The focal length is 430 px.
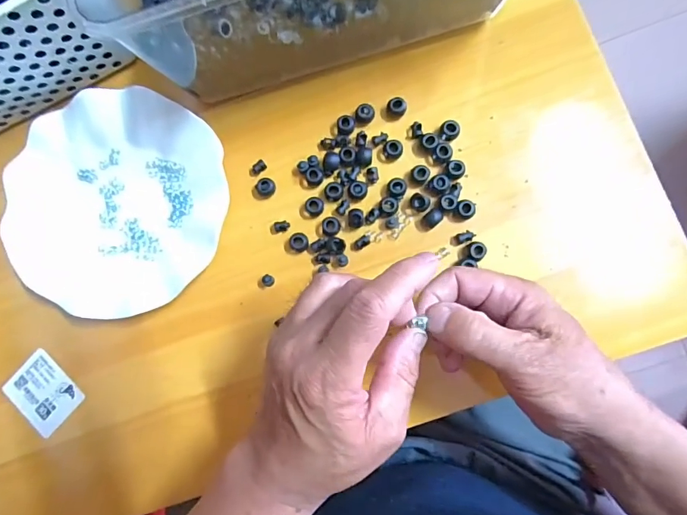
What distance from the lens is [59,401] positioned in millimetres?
341

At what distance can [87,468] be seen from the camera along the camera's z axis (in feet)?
1.092

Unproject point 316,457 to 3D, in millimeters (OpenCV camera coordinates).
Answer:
(-14, 100, 212)

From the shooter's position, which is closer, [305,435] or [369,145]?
[305,435]

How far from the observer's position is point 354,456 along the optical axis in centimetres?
21.6

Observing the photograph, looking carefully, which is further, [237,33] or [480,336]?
[237,33]

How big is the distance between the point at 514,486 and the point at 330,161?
12.63 inches

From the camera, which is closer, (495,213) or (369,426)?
(369,426)

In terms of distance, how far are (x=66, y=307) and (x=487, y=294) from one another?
31.2cm

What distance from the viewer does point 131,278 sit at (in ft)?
1.103

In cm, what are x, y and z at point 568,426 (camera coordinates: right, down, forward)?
(12.3, 9.3, 24.3)

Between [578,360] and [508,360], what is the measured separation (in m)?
0.036

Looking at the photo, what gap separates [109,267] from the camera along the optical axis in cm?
34.1

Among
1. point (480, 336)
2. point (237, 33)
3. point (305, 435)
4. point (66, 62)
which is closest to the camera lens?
point (305, 435)

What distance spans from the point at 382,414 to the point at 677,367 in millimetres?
824

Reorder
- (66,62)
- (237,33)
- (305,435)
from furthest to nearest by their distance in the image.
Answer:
1. (66,62)
2. (237,33)
3. (305,435)

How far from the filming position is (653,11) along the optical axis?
44.50 inches

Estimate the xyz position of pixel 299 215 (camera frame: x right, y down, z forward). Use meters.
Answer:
(-0.037, -0.034, 0.352)

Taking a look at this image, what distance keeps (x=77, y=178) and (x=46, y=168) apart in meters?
0.025

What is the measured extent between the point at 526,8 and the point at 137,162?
13.53 inches

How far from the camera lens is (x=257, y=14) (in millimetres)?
291

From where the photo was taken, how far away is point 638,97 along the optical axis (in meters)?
1.190

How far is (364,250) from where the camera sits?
346 millimetres
